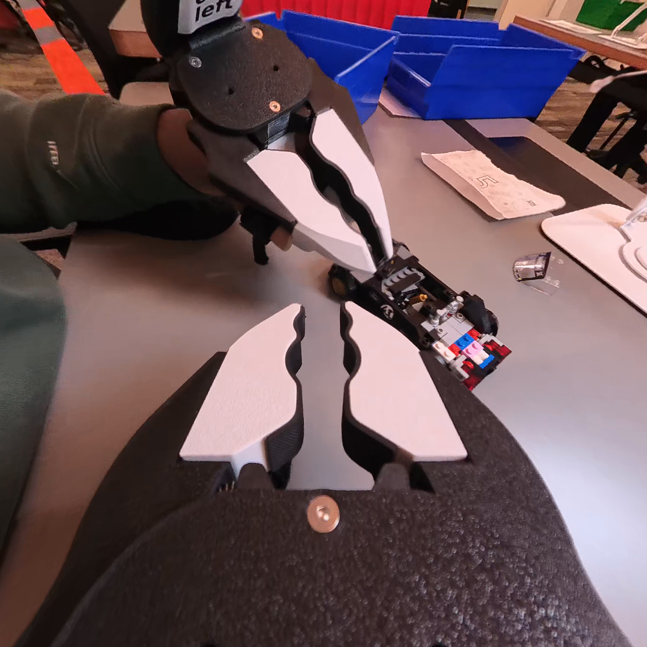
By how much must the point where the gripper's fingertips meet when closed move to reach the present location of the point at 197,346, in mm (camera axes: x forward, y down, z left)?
(65, 26, 97)

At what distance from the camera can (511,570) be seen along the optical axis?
43mm

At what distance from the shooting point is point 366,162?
163 millimetres

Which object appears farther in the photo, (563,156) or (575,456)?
(563,156)

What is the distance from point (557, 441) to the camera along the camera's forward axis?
0.191 metres

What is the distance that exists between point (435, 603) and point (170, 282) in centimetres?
26.6

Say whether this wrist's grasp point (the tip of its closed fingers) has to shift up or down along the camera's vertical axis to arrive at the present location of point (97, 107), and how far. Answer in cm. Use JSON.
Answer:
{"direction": "up", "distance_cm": 15.1}

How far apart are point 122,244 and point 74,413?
0.166 meters

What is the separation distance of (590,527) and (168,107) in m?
0.386

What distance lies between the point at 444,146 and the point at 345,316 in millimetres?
482

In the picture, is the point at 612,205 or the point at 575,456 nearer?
the point at 575,456

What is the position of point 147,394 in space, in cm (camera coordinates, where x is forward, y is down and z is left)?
(18.6, 4.9, 12.1)

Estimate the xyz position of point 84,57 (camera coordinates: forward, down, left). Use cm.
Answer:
(253.4, -248.3, 223.5)

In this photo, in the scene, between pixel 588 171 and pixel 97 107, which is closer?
pixel 97 107

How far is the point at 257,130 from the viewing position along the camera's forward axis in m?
0.145

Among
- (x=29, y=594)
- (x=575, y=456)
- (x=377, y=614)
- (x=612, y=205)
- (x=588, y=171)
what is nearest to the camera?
(x=377, y=614)

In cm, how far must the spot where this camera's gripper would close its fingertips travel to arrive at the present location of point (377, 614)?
11.7

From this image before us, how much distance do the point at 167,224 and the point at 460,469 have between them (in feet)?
1.000

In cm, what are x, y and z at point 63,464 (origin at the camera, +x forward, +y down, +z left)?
(15.9, 8.3, 15.3)

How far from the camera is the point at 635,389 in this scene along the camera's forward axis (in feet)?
0.719

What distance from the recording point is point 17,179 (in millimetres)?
214

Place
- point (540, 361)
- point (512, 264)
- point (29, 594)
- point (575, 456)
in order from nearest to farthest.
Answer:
1. point (29, 594)
2. point (575, 456)
3. point (540, 361)
4. point (512, 264)

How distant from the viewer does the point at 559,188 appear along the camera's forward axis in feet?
1.314

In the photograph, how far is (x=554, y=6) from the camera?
3.255 meters

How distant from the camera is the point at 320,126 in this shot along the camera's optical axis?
0.156 m

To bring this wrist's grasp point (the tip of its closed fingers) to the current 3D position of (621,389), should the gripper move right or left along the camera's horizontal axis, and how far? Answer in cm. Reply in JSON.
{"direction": "right", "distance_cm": 24.0}

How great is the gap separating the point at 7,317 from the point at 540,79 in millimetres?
805
